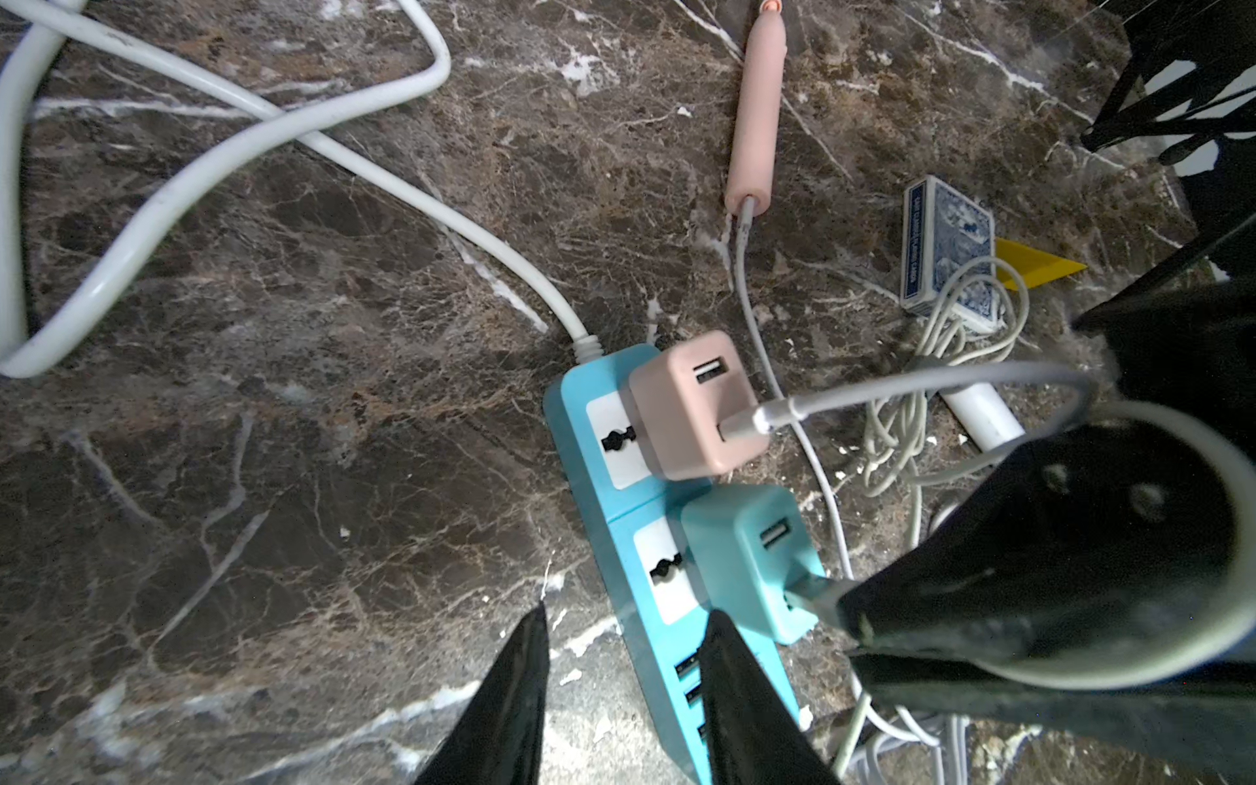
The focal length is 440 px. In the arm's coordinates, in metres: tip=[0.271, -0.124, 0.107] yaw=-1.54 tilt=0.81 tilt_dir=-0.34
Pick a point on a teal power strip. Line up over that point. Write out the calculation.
Teal power strip: pixel (630, 502)
Going straight down, the gripper lands at: (535, 574)
Error right in the image: about 0.029 m
Error up in the image: about 0.026 m
Image right, in the arm's axes = (cos(yaw), sin(yaw)) = (cos(-1.54), sin(-1.54)) = (0.031, -1.000)
Image up, in the arm's axes = (-sin(yaw), cos(yaw)) = (1.000, 0.031)
Move = error right * image right + error up * image up = 0.029 * (0.031, -1.000) + 0.026 * (1.000, 0.031) = (0.027, -0.028) m
Goal = tip + move = (0.271, -0.124) + (0.027, -0.028) = (0.298, -0.152) m
Length of the move = sqrt(0.027^2 + (-0.028)^2) = 0.039 m
Lined up before moving (within 0.02 m)? 0.039 >= 0.02, so no
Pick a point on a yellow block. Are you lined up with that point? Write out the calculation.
Yellow block: pixel (1040, 268)
Going straight down, the gripper lands at: (535, 574)
Error right in the image: about 0.342 m
Error up in the image: about 0.175 m
Image right, in the arm's axes = (cos(yaw), sin(yaw)) = (cos(-1.54), sin(-1.54)) = (0.031, -1.000)
Image up, in the arm's axes = (-sin(yaw), cos(yaw)) = (1.000, 0.031)
Move = error right * image right + error up * image up = 0.342 * (0.031, -1.000) + 0.175 * (1.000, 0.031) = (0.186, -0.337) m
Goal = tip + move = (0.271, -0.124) + (0.186, -0.337) = (0.457, -0.461) m
Length of the move = sqrt(0.186^2 + (-0.337)^2) = 0.385 m
Lined up (within 0.02 m)? 0.385 >= 0.02, so no
